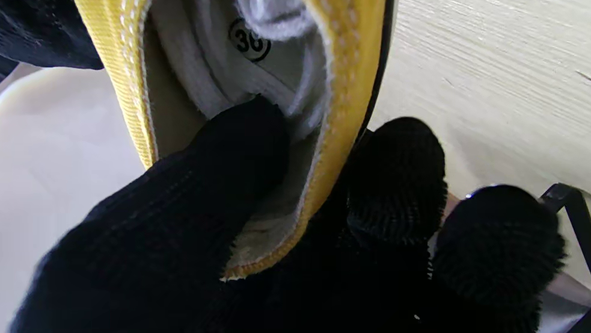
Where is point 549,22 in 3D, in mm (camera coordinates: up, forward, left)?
(60, 145, -106)

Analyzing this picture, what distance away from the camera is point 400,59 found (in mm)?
259

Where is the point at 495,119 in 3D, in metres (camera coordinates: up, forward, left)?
(0.031, 0.228, -0.133)

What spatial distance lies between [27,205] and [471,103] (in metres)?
0.765

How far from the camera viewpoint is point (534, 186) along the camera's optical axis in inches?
9.92

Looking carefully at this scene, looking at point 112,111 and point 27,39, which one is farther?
point 112,111

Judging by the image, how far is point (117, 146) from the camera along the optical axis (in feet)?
2.105

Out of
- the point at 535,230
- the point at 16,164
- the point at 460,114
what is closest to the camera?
the point at 535,230

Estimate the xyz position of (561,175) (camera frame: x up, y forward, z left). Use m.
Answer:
(-0.006, 0.218, -0.168)

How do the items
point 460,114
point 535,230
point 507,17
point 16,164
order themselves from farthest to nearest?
1. point 16,164
2. point 460,114
3. point 507,17
4. point 535,230

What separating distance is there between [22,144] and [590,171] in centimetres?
89.0

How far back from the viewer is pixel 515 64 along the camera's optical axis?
17.7 centimetres

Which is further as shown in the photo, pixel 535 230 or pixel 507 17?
pixel 507 17

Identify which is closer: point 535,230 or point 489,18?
point 535,230

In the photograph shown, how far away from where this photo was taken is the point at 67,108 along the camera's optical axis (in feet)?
2.256

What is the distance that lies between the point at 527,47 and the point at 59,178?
752 millimetres

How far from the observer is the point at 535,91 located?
7.13 inches

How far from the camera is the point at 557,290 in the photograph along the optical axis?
0.350 metres

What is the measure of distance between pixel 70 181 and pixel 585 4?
0.750m

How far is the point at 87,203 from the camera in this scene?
23.56 inches

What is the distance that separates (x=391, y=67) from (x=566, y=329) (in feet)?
1.027

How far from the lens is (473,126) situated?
0.256 metres

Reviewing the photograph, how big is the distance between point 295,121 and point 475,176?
0.286 m
